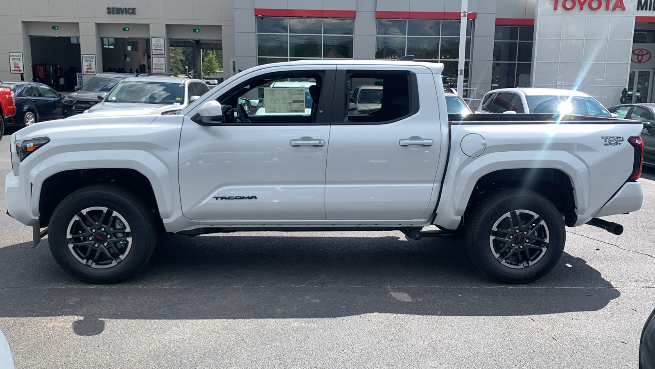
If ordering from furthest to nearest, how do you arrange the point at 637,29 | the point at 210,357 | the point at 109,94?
1. the point at 637,29
2. the point at 109,94
3. the point at 210,357

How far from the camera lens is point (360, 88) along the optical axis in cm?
557

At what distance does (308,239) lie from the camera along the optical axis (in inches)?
257

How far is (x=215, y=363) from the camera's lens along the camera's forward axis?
3.59 m

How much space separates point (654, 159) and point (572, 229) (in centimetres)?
645

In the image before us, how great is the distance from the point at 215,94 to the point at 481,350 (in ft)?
9.98

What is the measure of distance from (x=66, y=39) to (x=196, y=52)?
1287cm

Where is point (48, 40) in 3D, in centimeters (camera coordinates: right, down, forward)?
(-2094, -1075, 4094)

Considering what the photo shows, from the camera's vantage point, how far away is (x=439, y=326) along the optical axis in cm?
418

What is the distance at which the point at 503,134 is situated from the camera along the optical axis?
4.84m

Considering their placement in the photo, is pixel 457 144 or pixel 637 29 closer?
pixel 457 144

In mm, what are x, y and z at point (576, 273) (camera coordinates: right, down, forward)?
(2466, 881, 5406)

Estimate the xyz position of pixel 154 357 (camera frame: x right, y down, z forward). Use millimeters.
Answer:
(-1151, 1154, 3645)

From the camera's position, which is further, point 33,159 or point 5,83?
point 5,83

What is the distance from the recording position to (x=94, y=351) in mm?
3719

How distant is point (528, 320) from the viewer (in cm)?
430

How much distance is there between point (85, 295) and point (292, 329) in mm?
1892

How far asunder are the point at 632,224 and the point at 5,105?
48.9ft

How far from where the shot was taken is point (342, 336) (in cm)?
398

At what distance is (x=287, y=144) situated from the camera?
4.74 m

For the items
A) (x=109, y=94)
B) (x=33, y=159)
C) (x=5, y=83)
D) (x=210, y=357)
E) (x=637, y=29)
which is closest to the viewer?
(x=210, y=357)

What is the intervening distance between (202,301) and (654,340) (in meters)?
3.36
